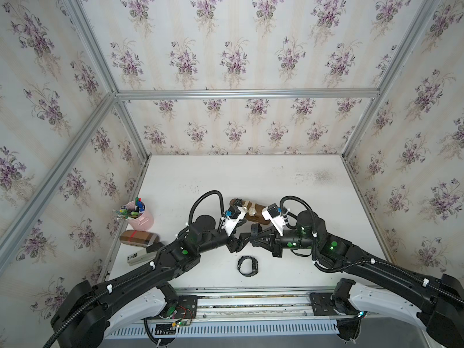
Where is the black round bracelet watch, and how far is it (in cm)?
(255, 270), 78.3 cm
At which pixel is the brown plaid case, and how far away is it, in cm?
(137, 238), 86.6 cm
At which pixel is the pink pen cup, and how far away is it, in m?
(135, 212), 0.841 m
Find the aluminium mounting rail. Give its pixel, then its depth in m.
(284, 304), 0.757 m
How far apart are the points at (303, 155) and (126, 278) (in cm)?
104.6
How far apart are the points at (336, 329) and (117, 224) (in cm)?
97.9
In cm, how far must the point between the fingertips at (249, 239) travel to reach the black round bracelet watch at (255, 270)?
18.4
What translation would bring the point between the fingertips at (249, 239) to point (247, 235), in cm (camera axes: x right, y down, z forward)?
-0.7, -1.3, -0.1
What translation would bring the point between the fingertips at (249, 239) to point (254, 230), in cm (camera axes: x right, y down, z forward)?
1.4, -2.9, -0.5
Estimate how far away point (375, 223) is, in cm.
99.8
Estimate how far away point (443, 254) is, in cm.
70.6
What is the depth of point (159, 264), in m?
0.525
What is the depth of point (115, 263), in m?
0.836
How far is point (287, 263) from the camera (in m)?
0.840
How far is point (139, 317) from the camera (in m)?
0.545
